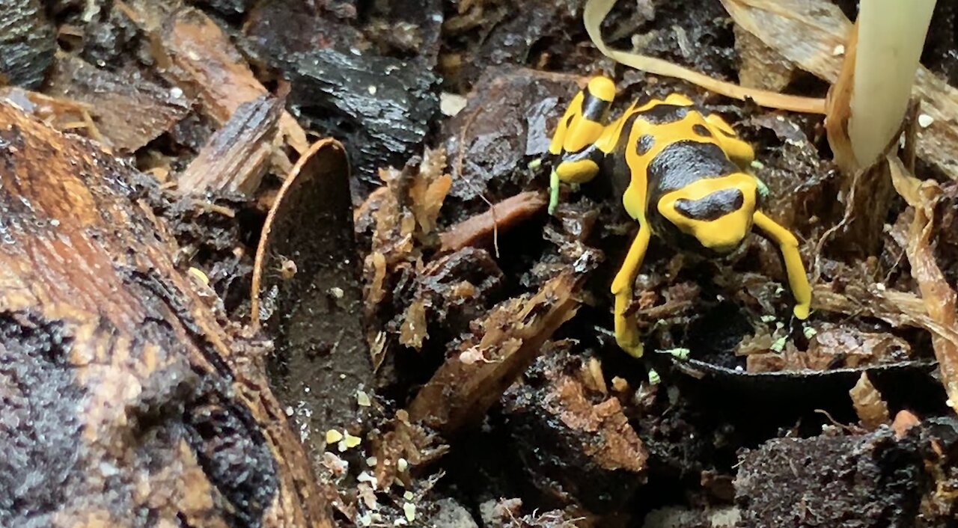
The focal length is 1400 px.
Operator: 2.7 inches: is the wood chip at pixel 489,225 farther than that from the camera?
Robot: yes
Operator: How far off is the poison dart frog at pixel 667,184 from whoever took this picture? A rough figure will do. Reply in plain English.
Robot: The distance from the camera to the poison dart frog at pixel 667,184 comes out to 6 inches.
Operator: How far is the bark piece at pixel 496,353 from me, looking through this camera? A rough figure will do. Reply in plain English.
Robot: The bark piece at pixel 496,353 is at a depth of 6 inches.
